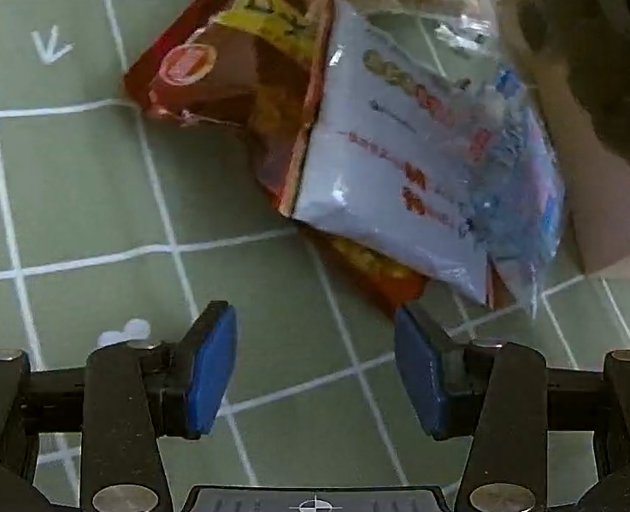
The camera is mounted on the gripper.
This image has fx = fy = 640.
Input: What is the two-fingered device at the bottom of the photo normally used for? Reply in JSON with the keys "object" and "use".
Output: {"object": "gripper", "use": "grasping and holding objects"}
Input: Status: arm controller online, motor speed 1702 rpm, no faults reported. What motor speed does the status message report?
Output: The reported motor speed is 1702 rpm.
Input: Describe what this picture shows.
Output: A gripper with blue-padded fingers is open over a green surface with white grid lines, near a pile of shiny red and white plastic packages.
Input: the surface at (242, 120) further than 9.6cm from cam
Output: Yes.
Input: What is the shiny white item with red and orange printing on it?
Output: A plastic package
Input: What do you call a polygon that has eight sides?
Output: An octagon
